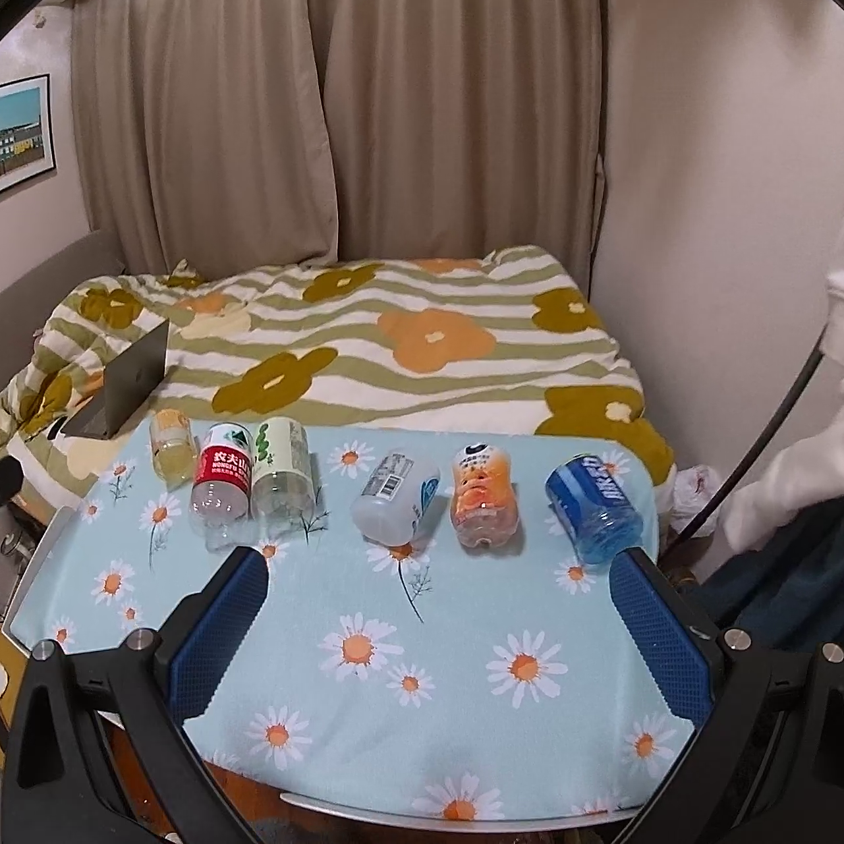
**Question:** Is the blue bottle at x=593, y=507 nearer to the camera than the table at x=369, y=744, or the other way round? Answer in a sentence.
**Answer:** Of the table at x=369, y=744 and the blue bottle at x=593, y=507, the one in front from the camera's view is the table.

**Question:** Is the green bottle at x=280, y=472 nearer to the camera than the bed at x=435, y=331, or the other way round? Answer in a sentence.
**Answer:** Of the bed at x=435, y=331 and the green bottle at x=280, y=472, the one in front from the camera's view is the green bottle.

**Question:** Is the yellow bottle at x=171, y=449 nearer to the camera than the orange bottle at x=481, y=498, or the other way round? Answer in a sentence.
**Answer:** Of the orange bottle at x=481, y=498 and the yellow bottle at x=171, y=449, the one in front from the camera's view is the orange bottle.

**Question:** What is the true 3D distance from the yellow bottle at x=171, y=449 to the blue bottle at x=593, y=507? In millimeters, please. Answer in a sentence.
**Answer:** The distance separating the yellow bottle at x=171, y=449 and the blue bottle at x=593, y=507 is roughly 451 mm.

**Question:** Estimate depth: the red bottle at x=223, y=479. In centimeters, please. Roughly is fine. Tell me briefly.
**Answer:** The depth of the red bottle at x=223, y=479 is 35 cm.

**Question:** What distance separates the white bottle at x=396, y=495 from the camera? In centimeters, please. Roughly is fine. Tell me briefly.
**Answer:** The depth of the white bottle at x=396, y=495 is 34 cm.

